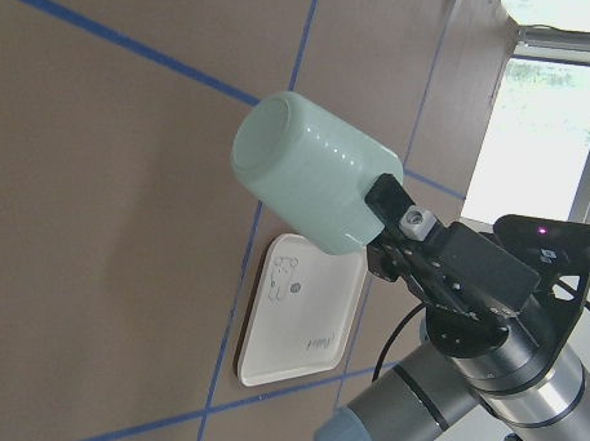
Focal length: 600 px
**Question:** Camera-to-cup at 311,172 range?
A) 6.1 centimeters
B) 19.8 centimeters
C) 35.6 centimeters
D) 11.0 centimeters
**Answer:** C

**Question:** Taking depth into account, what's the distance between the cup at 311,172 and point 106,14?
A) 112.5 centimeters
B) 27.8 centimeters
C) 44.4 centimeters
D) 70.6 centimeters
**Answer:** B

**Question:** how far away is point 446,288 from the camera in this shot
A) 7.0 centimeters
B) 12.3 centimeters
C) 38.1 centimeters
D) 21.6 centimeters
**Answer:** C

**Question:** what depth is point 141,372 at
A) 93.8 centimeters
B) 47.3 centimeters
C) 66.6 centimeters
**Answer:** C

**Question:** Which one's further back, point 245,408 or point 106,14?
A) point 106,14
B) point 245,408
**Answer:** B

